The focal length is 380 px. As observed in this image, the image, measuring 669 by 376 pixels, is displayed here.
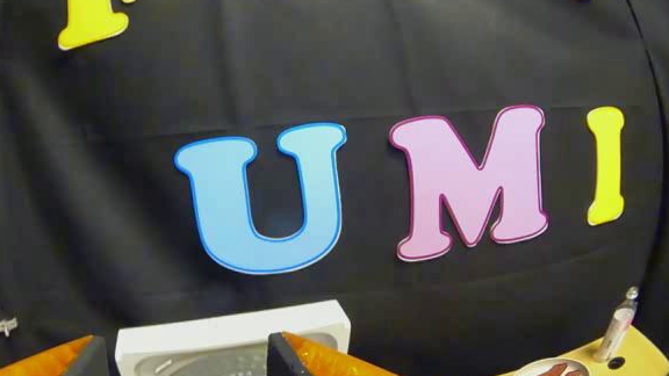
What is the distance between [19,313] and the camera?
588 millimetres

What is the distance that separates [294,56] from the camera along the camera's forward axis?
66.9cm

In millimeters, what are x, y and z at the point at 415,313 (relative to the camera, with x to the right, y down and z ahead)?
(189, 287, 730)

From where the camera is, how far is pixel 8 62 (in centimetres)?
57.7

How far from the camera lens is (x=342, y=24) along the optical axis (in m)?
0.672

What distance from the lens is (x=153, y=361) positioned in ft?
0.980

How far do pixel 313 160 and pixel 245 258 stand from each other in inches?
9.76

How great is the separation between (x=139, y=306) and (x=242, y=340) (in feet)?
1.618

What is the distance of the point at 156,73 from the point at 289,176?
35.5cm

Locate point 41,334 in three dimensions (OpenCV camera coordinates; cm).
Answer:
(-64.5, 42.9, 61.5)

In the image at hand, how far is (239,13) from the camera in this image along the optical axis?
648 mm

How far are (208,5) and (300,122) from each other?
333 millimetres

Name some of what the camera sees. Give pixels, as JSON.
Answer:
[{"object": "small bottle", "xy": [619, 324]}]

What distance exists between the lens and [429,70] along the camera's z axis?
69.3 centimetres

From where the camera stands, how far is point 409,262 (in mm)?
723
